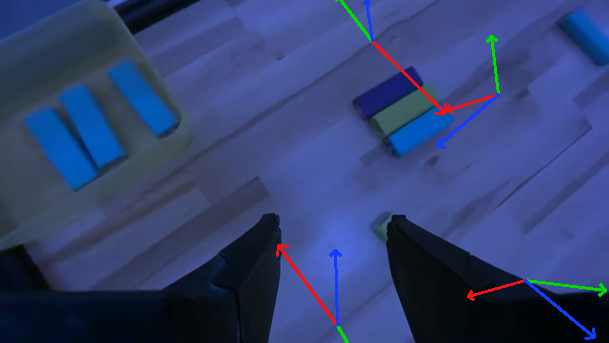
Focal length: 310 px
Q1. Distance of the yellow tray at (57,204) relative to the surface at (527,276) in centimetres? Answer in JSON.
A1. {"value_cm": 47.8}

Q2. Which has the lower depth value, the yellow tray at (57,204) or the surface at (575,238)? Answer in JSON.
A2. {"value": "yellow tray at (57,204)"}

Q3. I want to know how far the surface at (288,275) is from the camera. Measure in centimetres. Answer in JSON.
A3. {"value_cm": 29.8}

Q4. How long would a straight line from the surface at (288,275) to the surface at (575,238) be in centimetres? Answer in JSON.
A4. {"value_cm": 32.8}

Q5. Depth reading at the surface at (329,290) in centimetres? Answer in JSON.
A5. {"value_cm": 30.2}

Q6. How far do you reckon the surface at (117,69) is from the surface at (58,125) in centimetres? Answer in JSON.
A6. {"value_cm": 7.1}

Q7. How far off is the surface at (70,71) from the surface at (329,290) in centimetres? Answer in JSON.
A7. {"value_cm": 31.8}

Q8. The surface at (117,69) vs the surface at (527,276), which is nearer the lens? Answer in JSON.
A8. {"value": "surface at (117,69)"}

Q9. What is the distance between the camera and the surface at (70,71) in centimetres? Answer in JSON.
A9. {"value_cm": 28.0}

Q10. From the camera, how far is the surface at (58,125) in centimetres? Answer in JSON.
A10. {"value_cm": 27.0}

